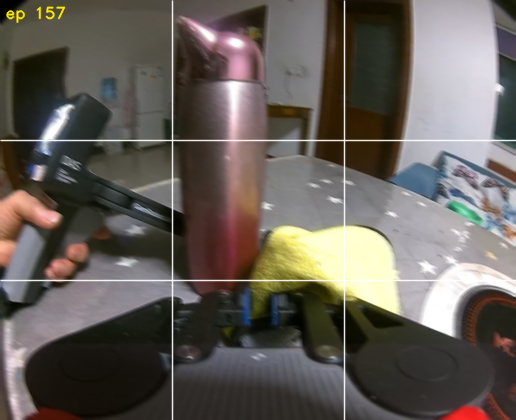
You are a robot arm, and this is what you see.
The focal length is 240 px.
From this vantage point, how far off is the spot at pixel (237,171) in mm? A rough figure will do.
143
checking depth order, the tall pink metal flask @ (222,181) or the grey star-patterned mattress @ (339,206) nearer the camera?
tall pink metal flask
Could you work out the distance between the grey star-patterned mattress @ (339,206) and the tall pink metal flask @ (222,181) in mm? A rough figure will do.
268
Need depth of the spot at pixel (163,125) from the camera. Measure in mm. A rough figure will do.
3372
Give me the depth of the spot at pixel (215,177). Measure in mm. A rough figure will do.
141
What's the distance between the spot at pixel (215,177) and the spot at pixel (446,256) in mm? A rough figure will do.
328
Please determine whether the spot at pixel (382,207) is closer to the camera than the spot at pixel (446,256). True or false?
False
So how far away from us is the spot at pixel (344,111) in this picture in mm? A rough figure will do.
2132
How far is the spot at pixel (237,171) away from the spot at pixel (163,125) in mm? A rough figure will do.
3814
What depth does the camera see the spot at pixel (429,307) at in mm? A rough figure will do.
178
